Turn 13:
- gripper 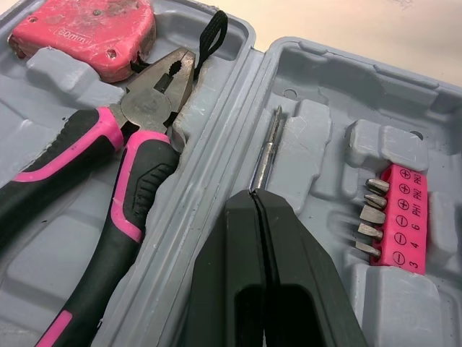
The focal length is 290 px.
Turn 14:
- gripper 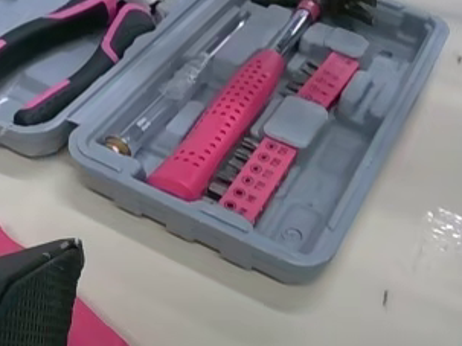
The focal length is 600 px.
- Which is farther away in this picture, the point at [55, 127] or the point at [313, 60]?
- The point at [313, 60]
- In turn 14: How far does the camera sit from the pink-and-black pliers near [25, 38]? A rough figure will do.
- Approximately 11 inches
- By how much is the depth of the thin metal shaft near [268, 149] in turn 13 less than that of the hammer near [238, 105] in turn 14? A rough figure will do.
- 5 inches
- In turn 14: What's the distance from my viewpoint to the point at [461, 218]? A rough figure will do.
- Approximately 10 inches
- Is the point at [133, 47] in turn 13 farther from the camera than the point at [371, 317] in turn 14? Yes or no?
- No
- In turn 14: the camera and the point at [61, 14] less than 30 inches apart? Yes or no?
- Yes
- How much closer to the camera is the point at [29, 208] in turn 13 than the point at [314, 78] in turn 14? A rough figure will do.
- 8 inches
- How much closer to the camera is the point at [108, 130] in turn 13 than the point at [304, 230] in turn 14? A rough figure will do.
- 5 inches
